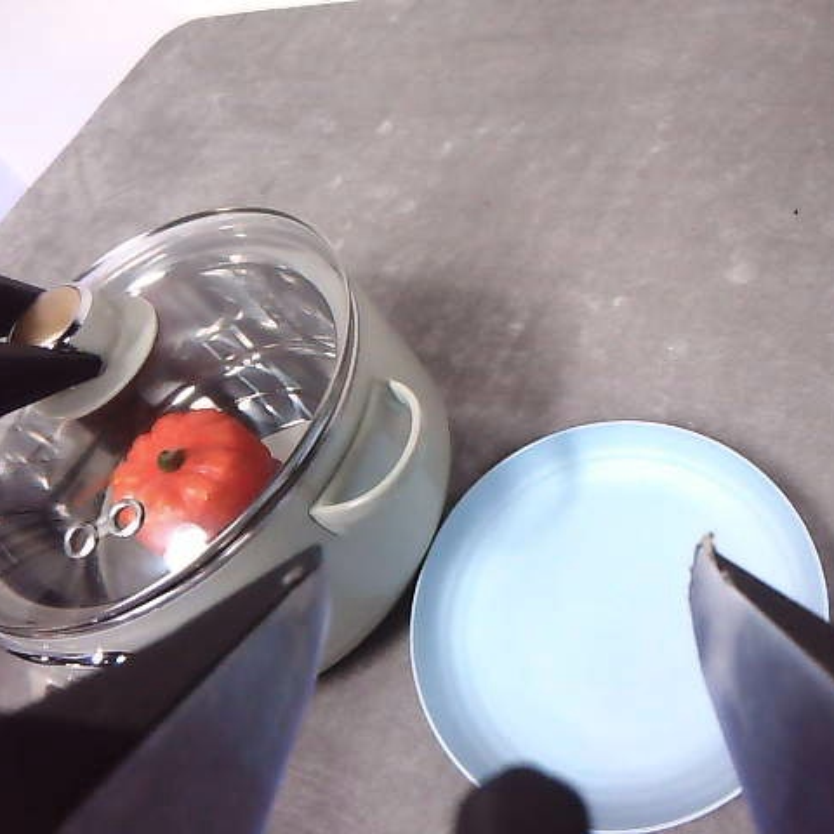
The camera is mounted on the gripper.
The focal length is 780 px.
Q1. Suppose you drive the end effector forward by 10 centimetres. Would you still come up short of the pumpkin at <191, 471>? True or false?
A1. true

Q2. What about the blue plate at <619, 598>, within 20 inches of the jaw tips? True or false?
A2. true

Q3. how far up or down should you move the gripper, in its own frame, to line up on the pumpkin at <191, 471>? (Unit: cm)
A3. 9.8 down

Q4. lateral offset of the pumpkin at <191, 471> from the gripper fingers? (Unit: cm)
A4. 16.0 left

